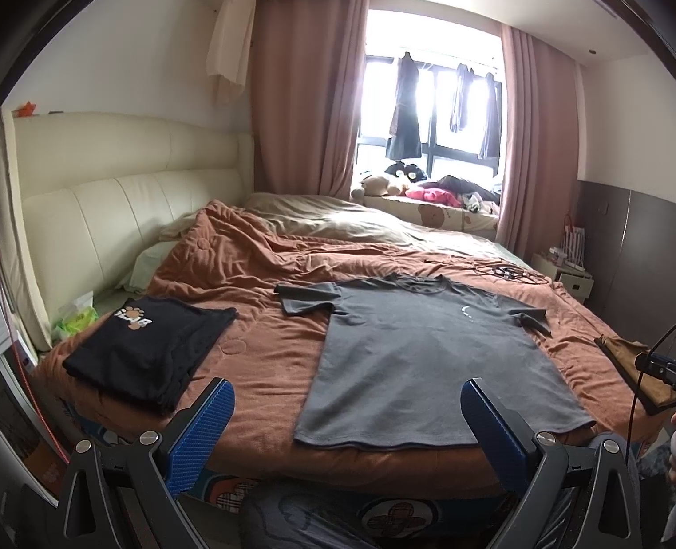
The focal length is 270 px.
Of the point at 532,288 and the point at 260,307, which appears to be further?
the point at 532,288

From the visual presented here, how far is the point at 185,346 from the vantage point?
0.43 m

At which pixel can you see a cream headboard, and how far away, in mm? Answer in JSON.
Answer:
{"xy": [121, 213], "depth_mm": 685}

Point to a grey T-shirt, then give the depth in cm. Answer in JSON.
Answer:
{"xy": [428, 347], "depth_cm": 53.5}

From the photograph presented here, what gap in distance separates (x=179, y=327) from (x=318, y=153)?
1547 millimetres

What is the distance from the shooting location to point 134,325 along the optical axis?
0.45 meters

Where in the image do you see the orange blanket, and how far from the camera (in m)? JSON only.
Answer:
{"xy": [272, 360], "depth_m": 0.484}

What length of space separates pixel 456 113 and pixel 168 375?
2649 millimetres

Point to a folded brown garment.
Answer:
(632, 364)

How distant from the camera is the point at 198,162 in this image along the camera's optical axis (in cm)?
120.4

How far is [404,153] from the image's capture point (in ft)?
6.62

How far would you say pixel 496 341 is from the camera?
1.855 ft

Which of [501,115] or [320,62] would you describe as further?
[501,115]

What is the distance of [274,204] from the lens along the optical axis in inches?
58.63

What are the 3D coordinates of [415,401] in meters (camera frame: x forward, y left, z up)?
(0.379, -0.119, -0.193)

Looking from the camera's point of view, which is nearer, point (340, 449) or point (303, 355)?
point (340, 449)

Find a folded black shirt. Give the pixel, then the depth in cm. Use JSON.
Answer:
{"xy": [152, 347], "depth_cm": 41.0}

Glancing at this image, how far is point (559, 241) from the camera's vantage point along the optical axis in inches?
65.00

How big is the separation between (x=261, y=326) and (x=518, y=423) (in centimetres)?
57.5

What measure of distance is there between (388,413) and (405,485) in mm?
114

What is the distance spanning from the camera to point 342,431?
32.5 centimetres

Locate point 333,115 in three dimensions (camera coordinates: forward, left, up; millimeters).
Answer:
(1628, 35, 1077)
